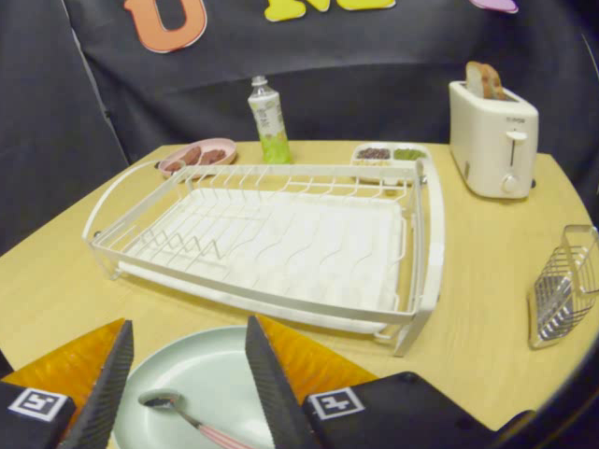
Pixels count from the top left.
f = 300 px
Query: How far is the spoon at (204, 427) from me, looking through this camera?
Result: 19.4 centimetres
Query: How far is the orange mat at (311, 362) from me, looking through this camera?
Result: 11.0 centimetres
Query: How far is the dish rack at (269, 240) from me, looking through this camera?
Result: 43.0 centimetres
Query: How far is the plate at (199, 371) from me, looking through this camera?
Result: 24.9 centimetres
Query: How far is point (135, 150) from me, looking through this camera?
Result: 94.0 centimetres
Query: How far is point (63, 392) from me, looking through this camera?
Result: 5.9 centimetres
